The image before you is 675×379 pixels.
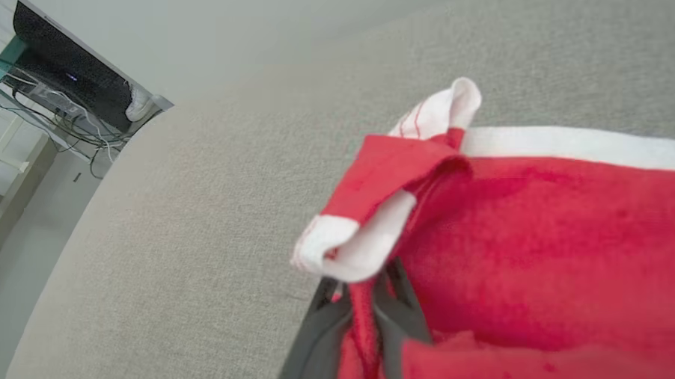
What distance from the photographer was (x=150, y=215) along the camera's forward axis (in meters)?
0.382

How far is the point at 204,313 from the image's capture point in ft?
0.829

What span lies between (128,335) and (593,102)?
354 mm

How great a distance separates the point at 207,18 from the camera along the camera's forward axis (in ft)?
2.249

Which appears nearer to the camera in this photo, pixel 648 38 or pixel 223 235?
pixel 648 38

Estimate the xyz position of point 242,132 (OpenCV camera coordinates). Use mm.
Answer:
(-94, -56, 371)

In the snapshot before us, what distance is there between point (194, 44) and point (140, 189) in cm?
43.7

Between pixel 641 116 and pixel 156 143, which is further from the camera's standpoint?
pixel 156 143

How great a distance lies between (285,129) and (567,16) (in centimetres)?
22.8

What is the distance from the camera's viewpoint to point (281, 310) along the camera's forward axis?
215 mm

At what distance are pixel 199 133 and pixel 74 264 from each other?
8.21 inches

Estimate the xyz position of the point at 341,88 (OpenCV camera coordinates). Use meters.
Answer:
(0.003, -0.088, 0.319)

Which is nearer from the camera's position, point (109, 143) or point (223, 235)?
point (223, 235)

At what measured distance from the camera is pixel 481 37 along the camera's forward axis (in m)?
0.258

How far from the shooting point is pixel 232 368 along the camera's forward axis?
0.215 metres

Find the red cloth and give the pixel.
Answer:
[591,241]

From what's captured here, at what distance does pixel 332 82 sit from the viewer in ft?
1.095

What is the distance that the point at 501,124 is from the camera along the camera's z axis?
20.1 cm
